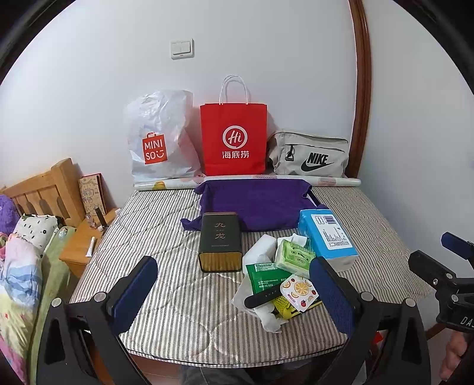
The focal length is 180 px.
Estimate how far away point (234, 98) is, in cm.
62.4
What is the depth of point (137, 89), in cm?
55.0
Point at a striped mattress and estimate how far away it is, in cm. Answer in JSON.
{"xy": [166, 296], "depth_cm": 29.4}
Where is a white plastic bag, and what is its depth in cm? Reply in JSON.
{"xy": [160, 139], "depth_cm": 52.6}
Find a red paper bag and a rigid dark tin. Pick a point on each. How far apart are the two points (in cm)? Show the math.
Red paper bag: at (233, 139), depth ~ 60.3 cm
Rigid dark tin: at (220, 241), depth ~ 33.0 cm
Difference in the image plane ~ 29.9 cm
Depth difference = 60.3 - 33.0 = 27.3 cm
Distance = sqrt(difference in the image plane**2 + depth difference**2) = sqrt(29.9**2 + 27.3**2) = 40.5 cm
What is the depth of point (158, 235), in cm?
43.0
